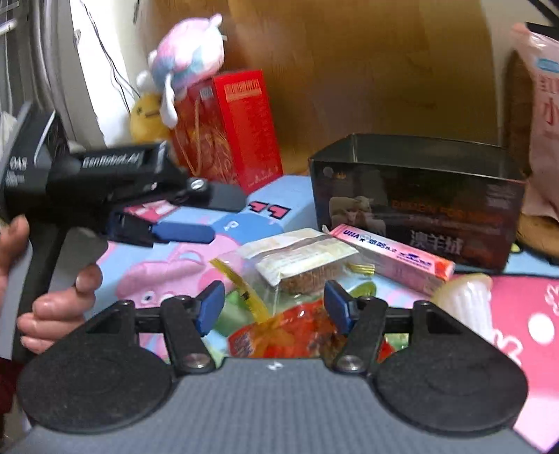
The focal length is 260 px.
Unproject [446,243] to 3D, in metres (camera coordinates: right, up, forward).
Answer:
(0.151, -0.017, 0.191)

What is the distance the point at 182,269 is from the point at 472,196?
0.288m

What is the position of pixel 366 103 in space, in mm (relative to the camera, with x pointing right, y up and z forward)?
(140, 182, 346)

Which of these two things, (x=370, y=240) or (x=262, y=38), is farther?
(x=262, y=38)

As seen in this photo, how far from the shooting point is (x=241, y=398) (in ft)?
0.147

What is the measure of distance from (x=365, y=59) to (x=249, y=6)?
0.240 metres

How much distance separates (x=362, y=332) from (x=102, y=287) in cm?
31.9

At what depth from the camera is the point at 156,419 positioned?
3.6 centimetres

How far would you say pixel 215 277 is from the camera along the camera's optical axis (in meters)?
0.243

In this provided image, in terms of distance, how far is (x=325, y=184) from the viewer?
247mm

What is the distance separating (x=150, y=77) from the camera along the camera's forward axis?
43.6cm

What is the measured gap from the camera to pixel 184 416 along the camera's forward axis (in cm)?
3.8

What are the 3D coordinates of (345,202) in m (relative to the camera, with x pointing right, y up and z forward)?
(0.068, 0.021, 0.241)

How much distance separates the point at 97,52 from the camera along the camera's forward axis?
53.2 cm

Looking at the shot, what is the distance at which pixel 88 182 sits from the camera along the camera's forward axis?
0.405ft

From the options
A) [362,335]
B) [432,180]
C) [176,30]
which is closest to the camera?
[362,335]

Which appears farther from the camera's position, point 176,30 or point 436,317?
point 176,30

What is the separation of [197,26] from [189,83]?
12.0 centimetres

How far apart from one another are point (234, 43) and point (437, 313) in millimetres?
524

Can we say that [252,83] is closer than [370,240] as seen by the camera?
No

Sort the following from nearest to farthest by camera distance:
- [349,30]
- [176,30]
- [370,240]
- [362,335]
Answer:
[362,335] < [370,240] < [349,30] < [176,30]

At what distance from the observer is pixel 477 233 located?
170 millimetres

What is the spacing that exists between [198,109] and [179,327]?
1.271 feet
